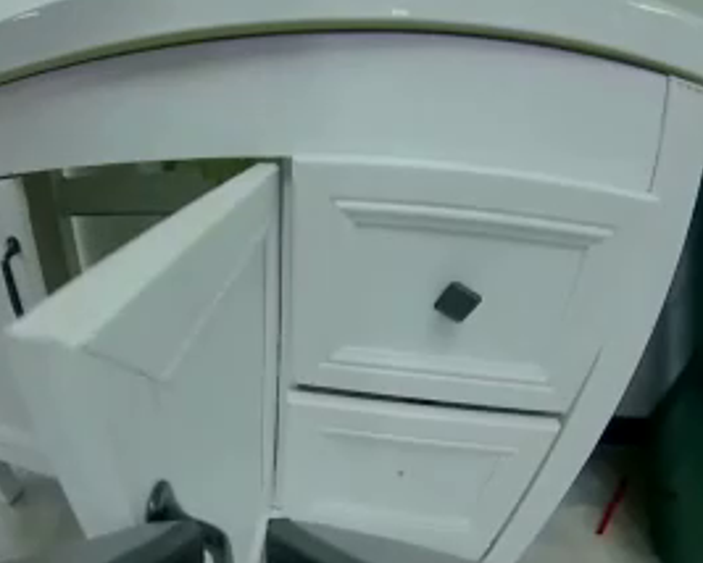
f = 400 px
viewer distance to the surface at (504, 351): 36.3 cm.
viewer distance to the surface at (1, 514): 51.6 cm.
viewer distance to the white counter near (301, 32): 27.4 cm.
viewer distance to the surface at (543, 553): 68.5 cm.
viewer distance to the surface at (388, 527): 47.1 cm.
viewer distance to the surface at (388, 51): 28.0 cm.
